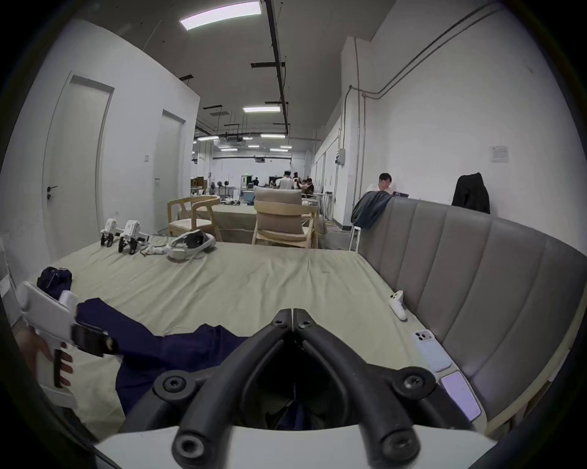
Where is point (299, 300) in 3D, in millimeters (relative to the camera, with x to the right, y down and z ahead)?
(19, 218, 550)

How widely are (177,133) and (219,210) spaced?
2.29 m

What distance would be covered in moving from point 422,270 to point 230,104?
9699 millimetres

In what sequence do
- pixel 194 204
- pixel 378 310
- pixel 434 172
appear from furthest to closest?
pixel 434 172, pixel 194 204, pixel 378 310

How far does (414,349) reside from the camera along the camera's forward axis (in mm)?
325

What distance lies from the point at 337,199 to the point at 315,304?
155.39 inches

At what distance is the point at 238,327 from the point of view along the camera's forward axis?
0.41 metres

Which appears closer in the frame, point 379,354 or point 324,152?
point 379,354

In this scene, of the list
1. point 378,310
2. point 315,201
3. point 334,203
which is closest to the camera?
point 378,310

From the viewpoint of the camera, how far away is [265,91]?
5797mm

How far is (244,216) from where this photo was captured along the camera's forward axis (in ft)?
6.74

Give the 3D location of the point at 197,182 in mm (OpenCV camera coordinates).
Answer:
(-3797, -2081, 5982)

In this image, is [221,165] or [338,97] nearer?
[338,97]

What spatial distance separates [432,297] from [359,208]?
0.60 m

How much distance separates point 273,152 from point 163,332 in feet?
25.68

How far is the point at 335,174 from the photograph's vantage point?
4.42 meters

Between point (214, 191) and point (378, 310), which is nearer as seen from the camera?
point (378, 310)

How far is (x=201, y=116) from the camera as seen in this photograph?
7.22 meters

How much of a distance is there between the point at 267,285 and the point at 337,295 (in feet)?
0.85

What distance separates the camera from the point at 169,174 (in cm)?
269.4

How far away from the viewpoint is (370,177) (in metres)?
3.35

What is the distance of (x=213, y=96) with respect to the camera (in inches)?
222.52

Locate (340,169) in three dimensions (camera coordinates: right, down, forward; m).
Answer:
(1.154, -1.632, 4.011)
